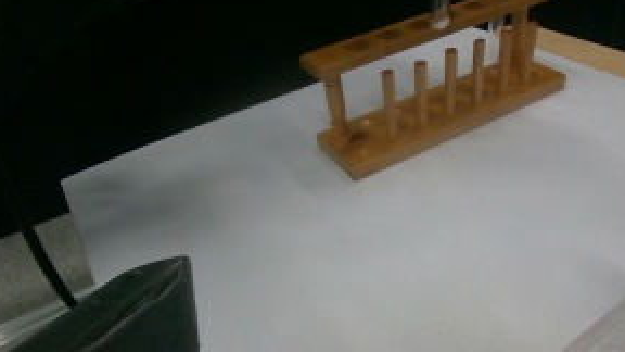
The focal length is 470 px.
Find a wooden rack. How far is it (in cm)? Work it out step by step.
Position in the image: (370, 142)
Opposite edges: (417, 18), (456, 136)
Apparent size = sqrt((456 - 417)**2 + (136 - 18)**2) = 124 px
Real size ~ 10.1 cm
Distance from the camera = focal length * real size / apparent size = 470 * 10.1 / 124 = 38.3 cm
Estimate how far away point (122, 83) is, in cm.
85.6
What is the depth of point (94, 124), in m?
0.901
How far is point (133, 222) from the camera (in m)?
0.374
